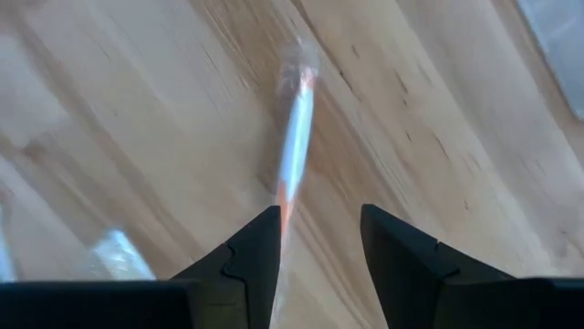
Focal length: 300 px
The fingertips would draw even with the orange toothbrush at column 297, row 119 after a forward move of 6.7 centimeters.
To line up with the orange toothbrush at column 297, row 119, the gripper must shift left.
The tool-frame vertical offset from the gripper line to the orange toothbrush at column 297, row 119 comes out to 2.1 centimeters up.
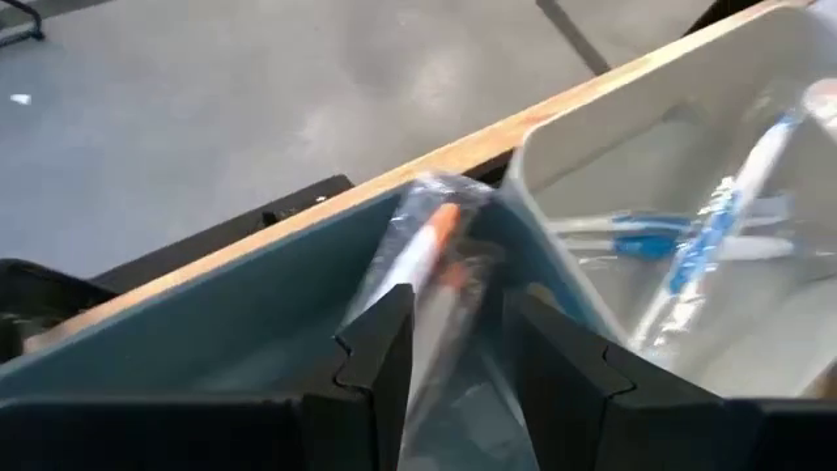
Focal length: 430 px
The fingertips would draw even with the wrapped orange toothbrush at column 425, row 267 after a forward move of 3.5 centimeters.
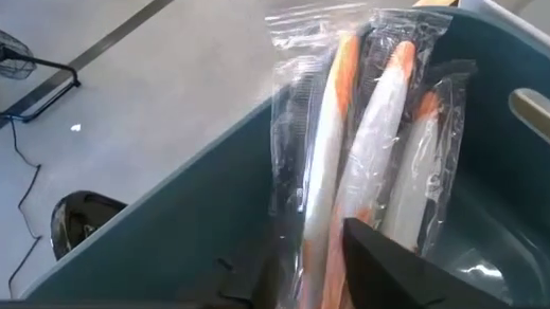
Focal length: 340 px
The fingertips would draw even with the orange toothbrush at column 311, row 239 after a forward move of 0.7 centimeters.
